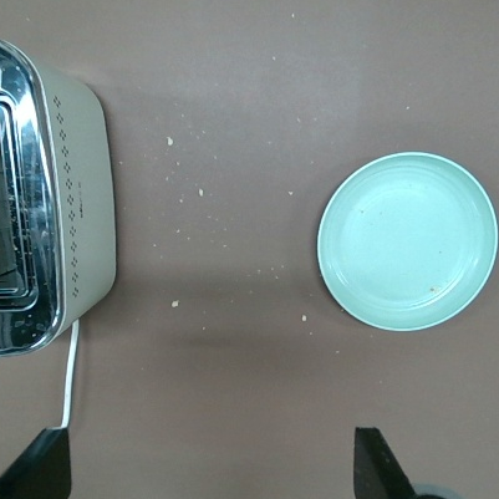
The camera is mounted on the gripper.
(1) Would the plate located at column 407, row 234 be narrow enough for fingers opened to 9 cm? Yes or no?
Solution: no
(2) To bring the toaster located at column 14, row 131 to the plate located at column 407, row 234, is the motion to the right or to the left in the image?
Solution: right
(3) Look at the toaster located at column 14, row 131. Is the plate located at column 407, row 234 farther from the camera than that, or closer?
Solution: farther
